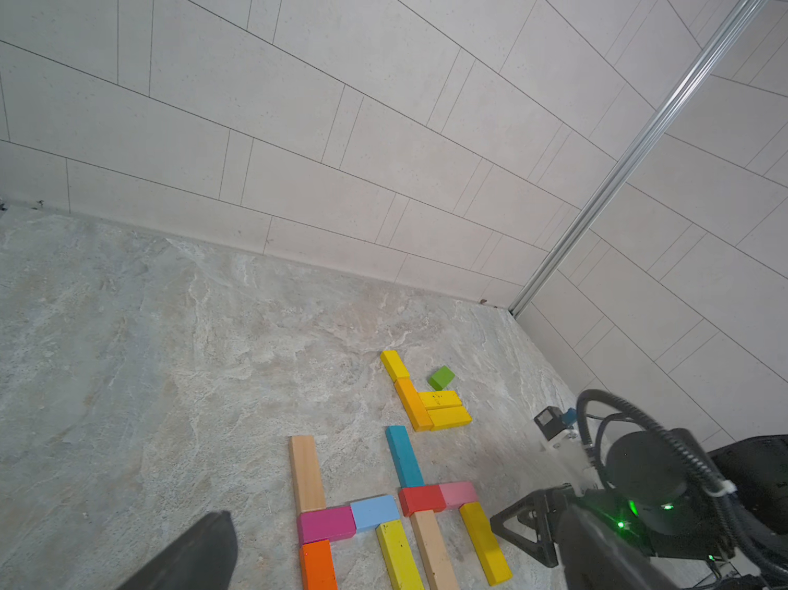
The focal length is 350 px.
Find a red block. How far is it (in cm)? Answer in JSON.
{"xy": [418, 499], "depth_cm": 44.9}
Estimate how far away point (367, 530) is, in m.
0.396
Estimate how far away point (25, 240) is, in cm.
46.0
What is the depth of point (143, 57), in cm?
47.2
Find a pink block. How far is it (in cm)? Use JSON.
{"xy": [324, 523], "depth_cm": 37.0}
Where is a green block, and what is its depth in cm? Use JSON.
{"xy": [442, 378], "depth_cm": 65.4}
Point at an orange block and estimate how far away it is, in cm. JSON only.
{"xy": [314, 564], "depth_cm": 33.7}
